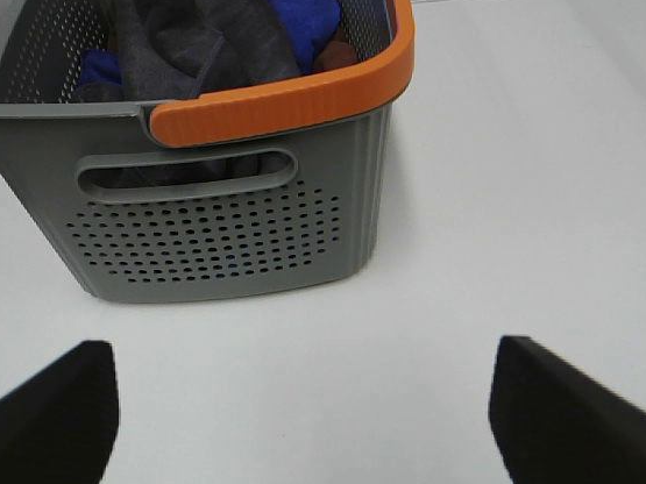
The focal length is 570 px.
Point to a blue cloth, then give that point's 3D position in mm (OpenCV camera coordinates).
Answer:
(299, 9), at (-21, -212, 521)

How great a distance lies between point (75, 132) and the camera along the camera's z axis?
0.291m

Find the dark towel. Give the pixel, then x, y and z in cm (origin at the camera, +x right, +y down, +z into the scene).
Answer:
(194,38), at (-10.9, -17.3, 48.5)

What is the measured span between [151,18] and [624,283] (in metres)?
0.425

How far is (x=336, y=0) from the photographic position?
21.60 inches

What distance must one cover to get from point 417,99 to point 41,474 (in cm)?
54.3

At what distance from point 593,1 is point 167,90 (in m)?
0.522

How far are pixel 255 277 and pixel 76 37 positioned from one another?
28.4 centimetres

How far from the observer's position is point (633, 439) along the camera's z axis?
0.082 metres

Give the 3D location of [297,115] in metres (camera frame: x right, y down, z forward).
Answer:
(-0.013, -0.065, 0.293)

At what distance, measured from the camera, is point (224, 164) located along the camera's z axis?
0.336 metres

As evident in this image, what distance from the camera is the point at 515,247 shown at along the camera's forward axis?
458 millimetres

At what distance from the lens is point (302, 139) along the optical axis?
313 millimetres

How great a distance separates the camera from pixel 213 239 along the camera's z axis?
37.0cm

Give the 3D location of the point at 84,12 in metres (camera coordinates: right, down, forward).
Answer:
(-0.222, -0.214, 0.527)

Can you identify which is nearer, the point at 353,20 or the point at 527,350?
the point at 527,350

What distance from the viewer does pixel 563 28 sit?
0.651m

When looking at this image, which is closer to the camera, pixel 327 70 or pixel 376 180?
pixel 376 180

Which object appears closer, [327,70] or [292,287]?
[292,287]
